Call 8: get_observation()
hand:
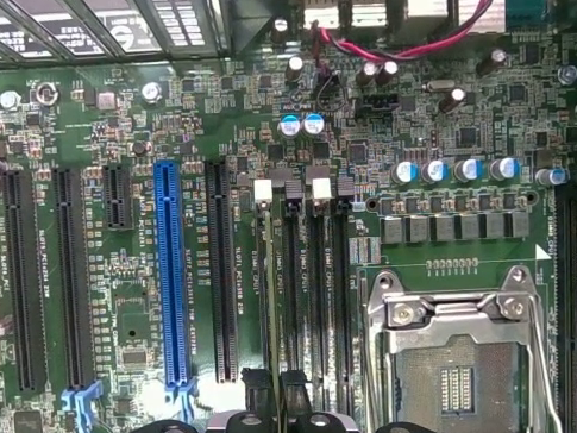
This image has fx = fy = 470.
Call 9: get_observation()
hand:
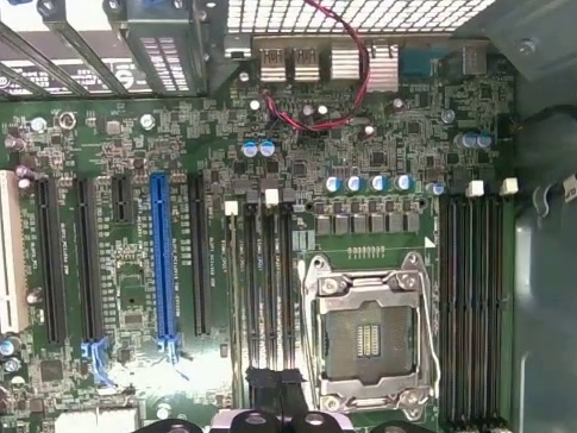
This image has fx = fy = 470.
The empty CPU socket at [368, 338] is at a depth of 10.7 inches.
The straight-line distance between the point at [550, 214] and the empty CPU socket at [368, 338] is 4.7 inches.
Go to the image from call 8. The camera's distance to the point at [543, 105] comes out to 7.9 inches.
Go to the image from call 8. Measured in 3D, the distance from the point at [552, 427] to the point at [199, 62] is 8.3 inches.
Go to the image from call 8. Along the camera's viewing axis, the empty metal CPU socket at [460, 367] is 7.7 inches out.
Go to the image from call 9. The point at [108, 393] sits 10.0 inches from the camera.
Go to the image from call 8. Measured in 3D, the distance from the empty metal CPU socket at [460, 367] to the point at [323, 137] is 4.4 inches.
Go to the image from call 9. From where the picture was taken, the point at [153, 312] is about 10.1 inches away.
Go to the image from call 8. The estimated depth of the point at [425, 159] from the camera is 7.8 inches.
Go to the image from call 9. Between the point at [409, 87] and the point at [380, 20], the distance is 2.6 inches.
